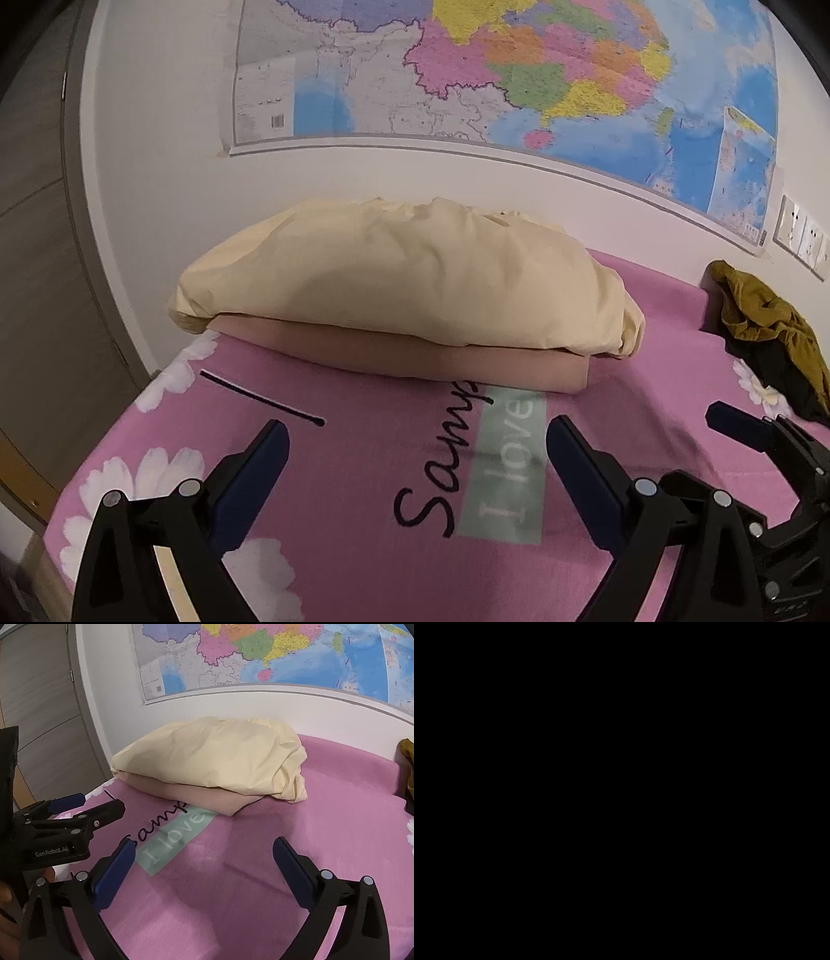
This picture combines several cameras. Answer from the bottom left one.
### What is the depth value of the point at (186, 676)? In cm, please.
Maybe 41.8 cm.

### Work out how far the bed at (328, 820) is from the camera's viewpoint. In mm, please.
That's 181 mm.

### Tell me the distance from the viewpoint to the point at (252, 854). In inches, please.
Estimated at 6.8 in.

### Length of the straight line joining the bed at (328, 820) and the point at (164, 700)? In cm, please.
The distance is about 58.9 cm.

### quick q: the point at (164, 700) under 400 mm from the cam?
No

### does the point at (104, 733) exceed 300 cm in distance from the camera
No

